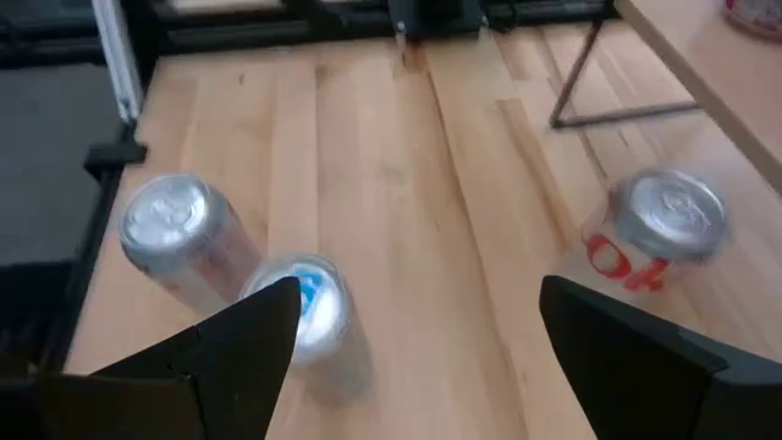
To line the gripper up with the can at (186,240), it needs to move 12.3 centimetres left.
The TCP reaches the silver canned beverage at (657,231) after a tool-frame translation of 13.9 centimetres right, 2.6 centimetres down and 10.7 centimetres forward.
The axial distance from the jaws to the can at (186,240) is 10.5 centimetres.
